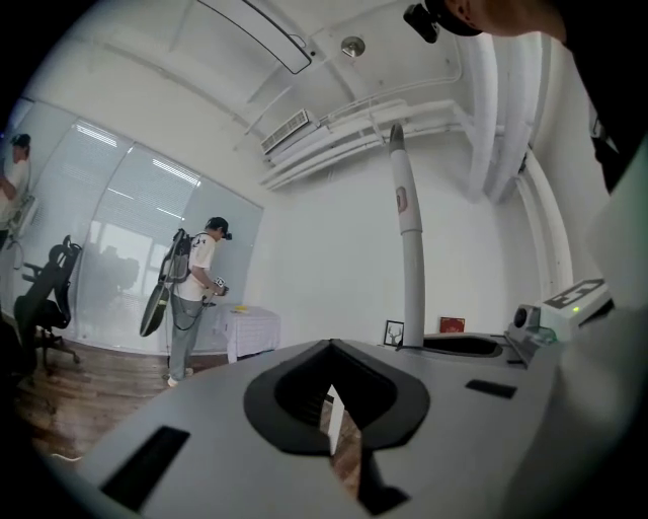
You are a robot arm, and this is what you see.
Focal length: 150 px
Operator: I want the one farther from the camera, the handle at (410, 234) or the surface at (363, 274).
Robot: surface at (363, 274)
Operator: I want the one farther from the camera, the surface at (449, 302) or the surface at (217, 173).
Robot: surface at (217, 173)
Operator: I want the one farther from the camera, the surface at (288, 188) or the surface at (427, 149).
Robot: surface at (288, 188)
